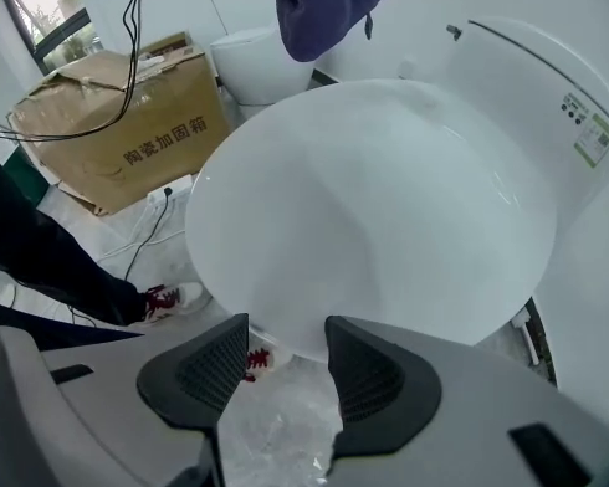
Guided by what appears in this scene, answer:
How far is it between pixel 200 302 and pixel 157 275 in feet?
0.731

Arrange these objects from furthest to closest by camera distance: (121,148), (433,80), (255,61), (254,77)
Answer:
1. (254,77)
2. (255,61)
3. (433,80)
4. (121,148)

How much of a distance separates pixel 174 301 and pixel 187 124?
1.974 feet

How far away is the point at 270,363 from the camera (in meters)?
0.421

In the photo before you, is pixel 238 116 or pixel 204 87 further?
pixel 238 116

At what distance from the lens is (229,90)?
2.898 feet

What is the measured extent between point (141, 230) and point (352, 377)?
2.706ft

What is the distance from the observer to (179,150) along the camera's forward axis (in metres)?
0.581

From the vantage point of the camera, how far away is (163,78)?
0.357 m

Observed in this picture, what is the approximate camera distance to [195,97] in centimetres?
46.2

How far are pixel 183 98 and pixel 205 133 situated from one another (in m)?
0.160

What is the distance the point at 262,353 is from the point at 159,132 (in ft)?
2.551

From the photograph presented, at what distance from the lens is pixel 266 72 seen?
2.510 feet

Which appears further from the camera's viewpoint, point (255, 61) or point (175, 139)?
point (255, 61)

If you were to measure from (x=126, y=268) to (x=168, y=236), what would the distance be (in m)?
0.210

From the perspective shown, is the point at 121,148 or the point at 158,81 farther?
the point at 121,148

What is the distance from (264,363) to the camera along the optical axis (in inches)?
16.35

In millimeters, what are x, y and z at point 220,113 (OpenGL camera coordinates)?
(-308, 482, -559)

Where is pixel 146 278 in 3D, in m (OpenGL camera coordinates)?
(-0.530, -0.132, -0.508)

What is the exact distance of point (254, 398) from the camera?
0.434 m

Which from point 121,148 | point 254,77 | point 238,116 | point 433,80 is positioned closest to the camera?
point 121,148

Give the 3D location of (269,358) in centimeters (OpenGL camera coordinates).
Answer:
(-8.2, -28.3, -42.2)

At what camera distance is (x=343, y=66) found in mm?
854
